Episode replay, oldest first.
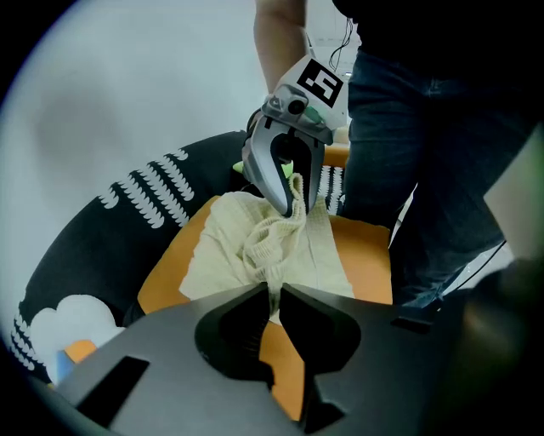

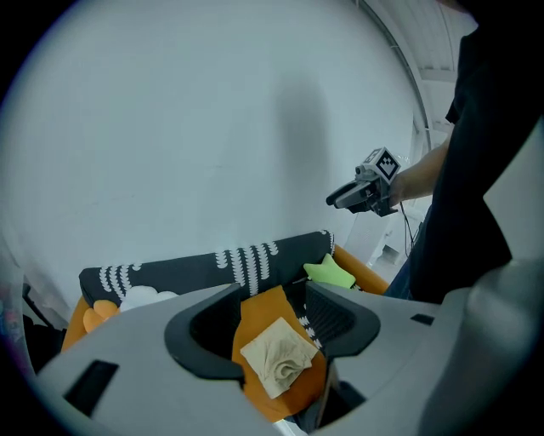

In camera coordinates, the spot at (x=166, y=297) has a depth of 39.9 cm.
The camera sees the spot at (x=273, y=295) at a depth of 57.4 cm.
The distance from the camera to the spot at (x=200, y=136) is 35.5 cm.
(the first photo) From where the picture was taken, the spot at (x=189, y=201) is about 39.1 cm away.
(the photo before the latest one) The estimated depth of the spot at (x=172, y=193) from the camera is 33.9 cm.
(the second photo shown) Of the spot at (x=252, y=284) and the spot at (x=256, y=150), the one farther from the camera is the spot at (x=252, y=284).
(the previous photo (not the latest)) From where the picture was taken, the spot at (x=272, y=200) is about 13.4 cm away.
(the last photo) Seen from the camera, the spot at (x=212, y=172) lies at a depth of 42.4 cm.
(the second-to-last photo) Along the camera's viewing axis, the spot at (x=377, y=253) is 19.9 cm out.
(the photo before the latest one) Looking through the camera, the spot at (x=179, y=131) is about 36.6 cm away.
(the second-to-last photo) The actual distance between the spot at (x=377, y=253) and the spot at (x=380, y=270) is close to 3.4 cm.
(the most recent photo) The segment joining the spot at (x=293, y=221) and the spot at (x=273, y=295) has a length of 39.3 cm.
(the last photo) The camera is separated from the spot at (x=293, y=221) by 70.6 cm.
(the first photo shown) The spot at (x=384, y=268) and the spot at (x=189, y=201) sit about 54.5 cm from each other.
